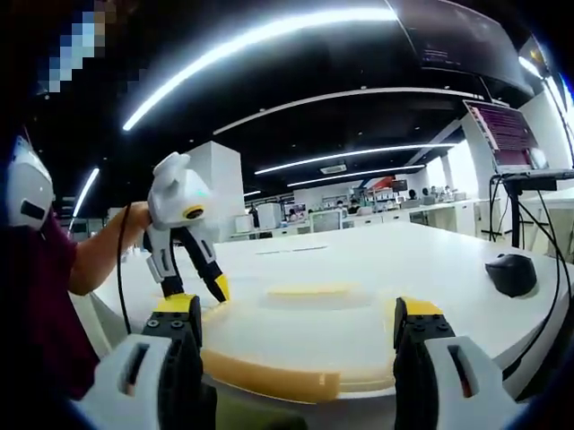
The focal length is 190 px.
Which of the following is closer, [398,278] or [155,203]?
[155,203]

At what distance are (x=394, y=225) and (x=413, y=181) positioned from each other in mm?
5419

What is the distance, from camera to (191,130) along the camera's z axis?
269.4 centimetres

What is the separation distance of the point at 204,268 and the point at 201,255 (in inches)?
0.70

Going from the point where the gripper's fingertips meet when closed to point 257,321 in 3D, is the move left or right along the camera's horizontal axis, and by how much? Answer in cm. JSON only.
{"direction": "left", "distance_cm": 6.0}

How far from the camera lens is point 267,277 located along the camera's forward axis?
0.388 metres

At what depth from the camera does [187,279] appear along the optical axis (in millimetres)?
398

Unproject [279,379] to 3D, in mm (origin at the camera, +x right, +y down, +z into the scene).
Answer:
(-14, 118, 101)

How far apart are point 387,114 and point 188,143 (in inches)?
155.01

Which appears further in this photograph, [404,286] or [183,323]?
[404,286]

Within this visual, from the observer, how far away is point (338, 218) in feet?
7.853

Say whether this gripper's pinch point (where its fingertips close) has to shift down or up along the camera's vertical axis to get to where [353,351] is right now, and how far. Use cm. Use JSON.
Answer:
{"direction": "down", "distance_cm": 5.5}

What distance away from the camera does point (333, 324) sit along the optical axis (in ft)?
0.573

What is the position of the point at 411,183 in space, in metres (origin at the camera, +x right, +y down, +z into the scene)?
(3.609, -1.139, 5.230)

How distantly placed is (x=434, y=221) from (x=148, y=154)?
568.4 cm

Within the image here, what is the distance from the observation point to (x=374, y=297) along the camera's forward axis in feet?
0.708

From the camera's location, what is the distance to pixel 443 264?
0.253 metres

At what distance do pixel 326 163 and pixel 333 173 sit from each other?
335 mm

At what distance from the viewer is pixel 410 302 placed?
3.45 inches

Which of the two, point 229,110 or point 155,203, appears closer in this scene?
point 155,203

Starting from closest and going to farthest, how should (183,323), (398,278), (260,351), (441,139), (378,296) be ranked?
(183,323), (260,351), (378,296), (398,278), (441,139)

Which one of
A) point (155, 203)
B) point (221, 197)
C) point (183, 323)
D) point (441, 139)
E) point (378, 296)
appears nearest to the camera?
point (183, 323)

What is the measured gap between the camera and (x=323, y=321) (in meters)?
0.185

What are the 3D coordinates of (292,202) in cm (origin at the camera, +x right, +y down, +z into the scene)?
(-15.2, -44.3, 529.2)

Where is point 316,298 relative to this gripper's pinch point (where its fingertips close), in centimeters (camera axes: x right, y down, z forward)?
(1.4, 5.7, 12.1)

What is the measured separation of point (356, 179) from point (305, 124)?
2.466 meters

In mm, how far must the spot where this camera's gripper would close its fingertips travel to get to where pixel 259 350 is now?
82
